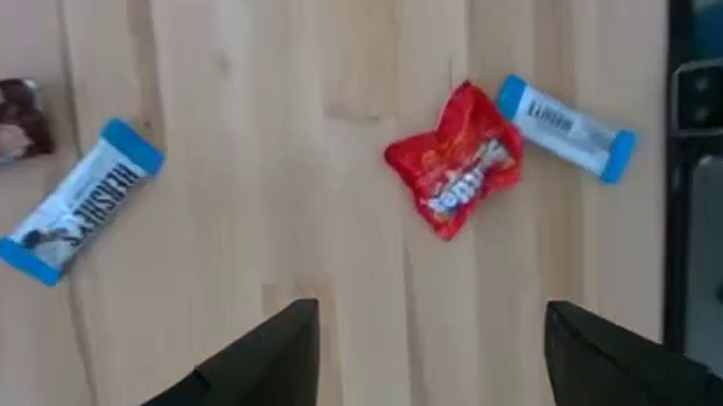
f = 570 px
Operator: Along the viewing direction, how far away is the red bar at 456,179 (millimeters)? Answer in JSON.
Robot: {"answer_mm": 330}
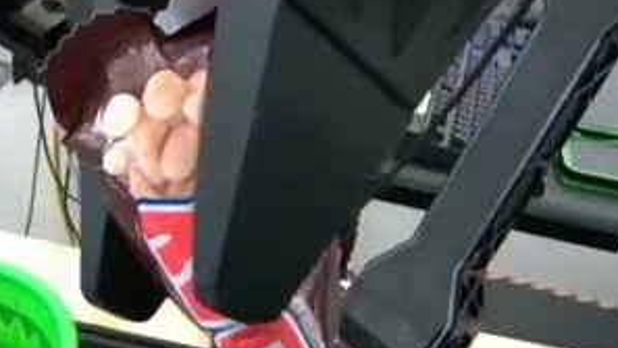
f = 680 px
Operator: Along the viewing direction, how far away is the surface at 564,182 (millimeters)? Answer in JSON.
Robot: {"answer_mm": 771}
